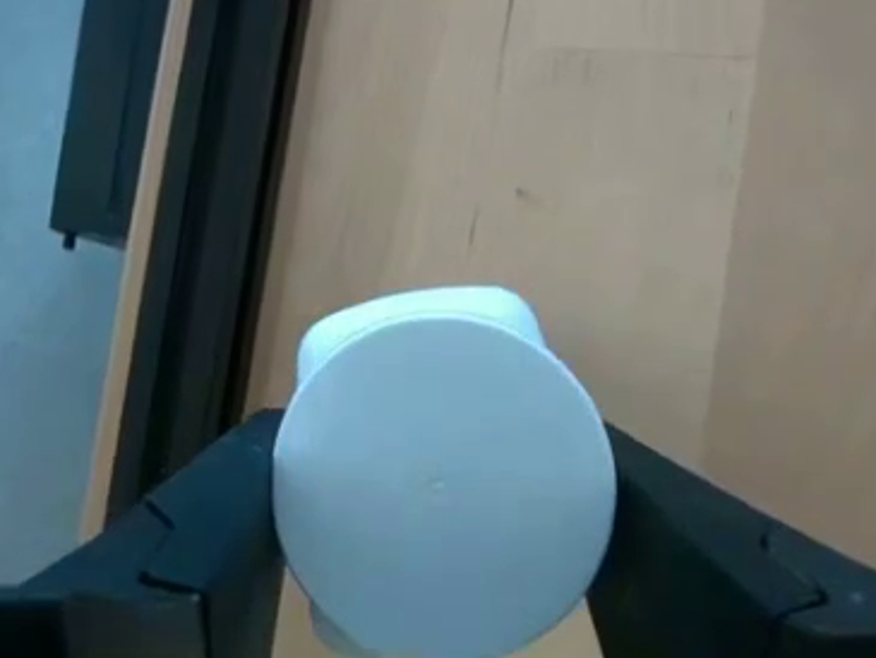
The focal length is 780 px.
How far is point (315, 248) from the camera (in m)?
0.193
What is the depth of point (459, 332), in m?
0.096
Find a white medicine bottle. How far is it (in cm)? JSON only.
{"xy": [440, 479], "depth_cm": 9.5}
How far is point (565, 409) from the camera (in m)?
0.094
